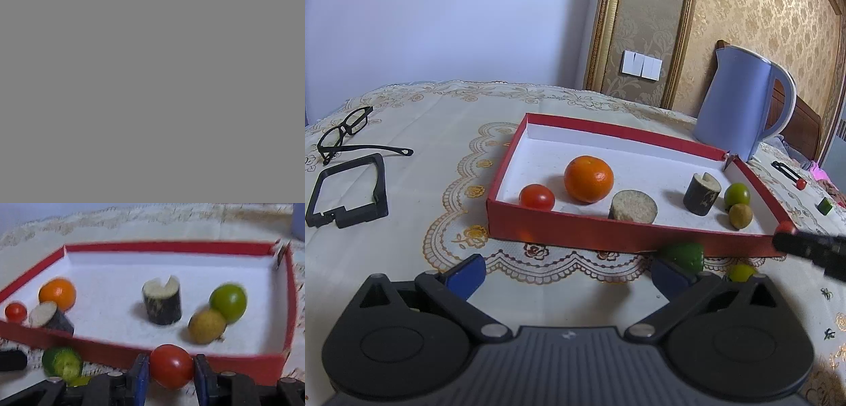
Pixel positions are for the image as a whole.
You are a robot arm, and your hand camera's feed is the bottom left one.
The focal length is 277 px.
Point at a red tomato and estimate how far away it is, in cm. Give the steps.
Pixel: (171, 365)
Endpoints: (171, 344), (171, 389)
Size in the image = 389 - 344 = 45 px
Actual size ≈ 2.2 cm
Distance from the camera = focal length × actual size / size in the image = 277 × 2.2 / 45 = 13.5 cm
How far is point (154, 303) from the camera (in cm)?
24.5
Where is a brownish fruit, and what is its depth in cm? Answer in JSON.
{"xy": [206, 326], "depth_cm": 21.4}
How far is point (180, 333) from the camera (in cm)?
24.5
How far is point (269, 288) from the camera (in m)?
0.29
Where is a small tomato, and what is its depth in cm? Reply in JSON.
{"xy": [16, 311], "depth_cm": 27.7}
